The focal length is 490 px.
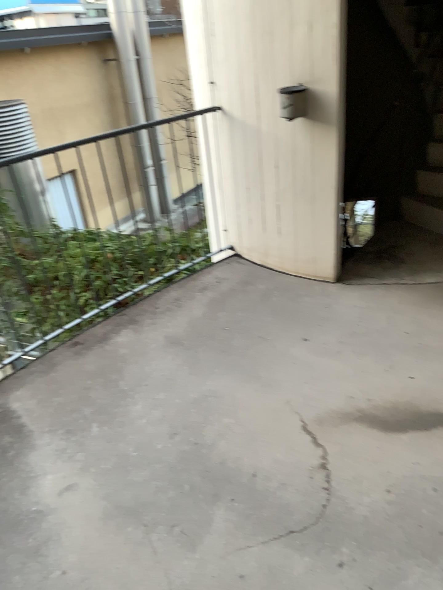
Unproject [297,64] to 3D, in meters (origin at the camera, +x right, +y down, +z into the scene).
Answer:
(0.41, -1.19, 2.61)

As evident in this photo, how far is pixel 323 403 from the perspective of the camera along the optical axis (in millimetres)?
2135

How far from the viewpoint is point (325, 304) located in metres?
2.87

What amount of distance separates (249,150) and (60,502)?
2202 mm

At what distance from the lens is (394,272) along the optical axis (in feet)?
10.3

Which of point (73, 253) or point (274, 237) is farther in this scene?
point (274, 237)

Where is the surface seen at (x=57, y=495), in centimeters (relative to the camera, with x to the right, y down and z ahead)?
(-60, 76, 181)

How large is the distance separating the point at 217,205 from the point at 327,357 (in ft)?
5.02

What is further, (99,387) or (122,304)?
(122,304)

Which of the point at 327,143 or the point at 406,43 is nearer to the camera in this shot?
the point at 327,143

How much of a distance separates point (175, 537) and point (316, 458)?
1.93ft

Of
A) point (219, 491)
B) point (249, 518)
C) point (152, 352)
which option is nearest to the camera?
point (249, 518)

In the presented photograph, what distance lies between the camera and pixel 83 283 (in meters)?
2.88

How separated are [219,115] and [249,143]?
0.31 metres

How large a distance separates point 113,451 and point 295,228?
1749mm

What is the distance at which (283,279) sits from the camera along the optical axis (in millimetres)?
3189

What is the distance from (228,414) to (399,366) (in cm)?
84

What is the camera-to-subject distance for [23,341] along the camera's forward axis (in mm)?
2627

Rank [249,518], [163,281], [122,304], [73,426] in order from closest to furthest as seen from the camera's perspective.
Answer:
1. [249,518]
2. [73,426]
3. [122,304]
4. [163,281]

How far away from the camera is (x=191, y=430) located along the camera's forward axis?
2.05m

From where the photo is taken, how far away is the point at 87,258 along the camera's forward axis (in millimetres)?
2898

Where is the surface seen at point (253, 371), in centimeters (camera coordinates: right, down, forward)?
(16, 40, 237)

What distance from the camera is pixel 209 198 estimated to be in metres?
3.48
